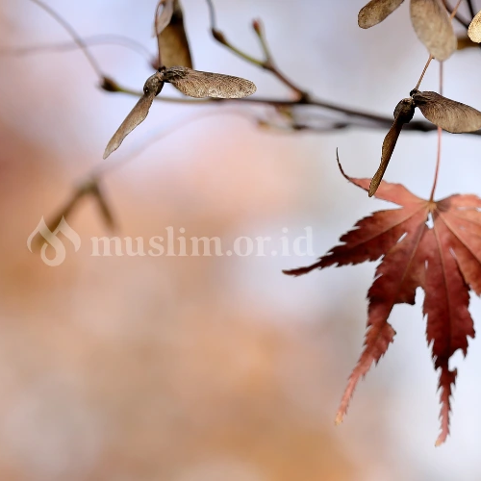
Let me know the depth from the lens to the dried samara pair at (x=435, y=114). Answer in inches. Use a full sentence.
From where the picture was taken, the dried samara pair at (x=435, y=114) is about 4.5 in away.

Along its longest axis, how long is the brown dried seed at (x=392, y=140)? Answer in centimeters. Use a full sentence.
Lengthwise, the brown dried seed at (x=392, y=140) comes in at around 1.8 cm.

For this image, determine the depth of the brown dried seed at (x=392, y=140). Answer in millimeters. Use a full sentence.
The brown dried seed at (x=392, y=140) has a depth from the camera of 115 mm.

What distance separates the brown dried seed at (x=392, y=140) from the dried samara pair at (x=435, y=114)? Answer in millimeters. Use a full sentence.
The brown dried seed at (x=392, y=140) and the dried samara pair at (x=435, y=114) sit about 8 mm from each other.

